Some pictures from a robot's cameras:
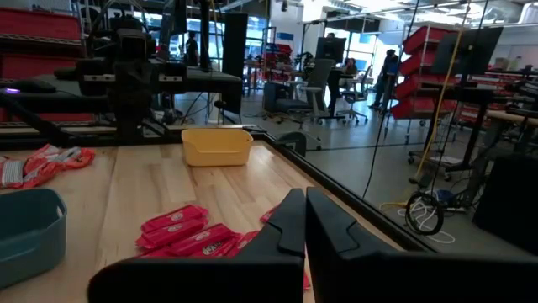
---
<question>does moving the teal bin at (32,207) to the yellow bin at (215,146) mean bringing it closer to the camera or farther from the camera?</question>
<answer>Farther.</answer>
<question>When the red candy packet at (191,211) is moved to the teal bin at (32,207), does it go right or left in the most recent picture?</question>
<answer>Left.</answer>
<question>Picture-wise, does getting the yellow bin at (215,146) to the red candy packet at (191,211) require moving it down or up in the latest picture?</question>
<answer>Down.</answer>
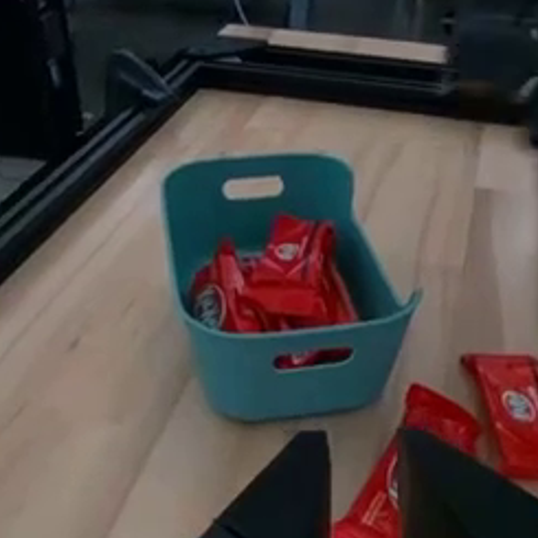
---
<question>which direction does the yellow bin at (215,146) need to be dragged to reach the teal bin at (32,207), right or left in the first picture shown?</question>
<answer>Left.</answer>
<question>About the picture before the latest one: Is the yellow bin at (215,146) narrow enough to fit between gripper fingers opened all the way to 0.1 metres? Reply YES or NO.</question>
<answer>YES.</answer>
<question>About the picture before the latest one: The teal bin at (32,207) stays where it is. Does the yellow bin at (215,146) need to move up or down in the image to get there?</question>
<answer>Down.</answer>
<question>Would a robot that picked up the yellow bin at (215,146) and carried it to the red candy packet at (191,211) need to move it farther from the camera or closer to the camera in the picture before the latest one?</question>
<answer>Closer.</answer>
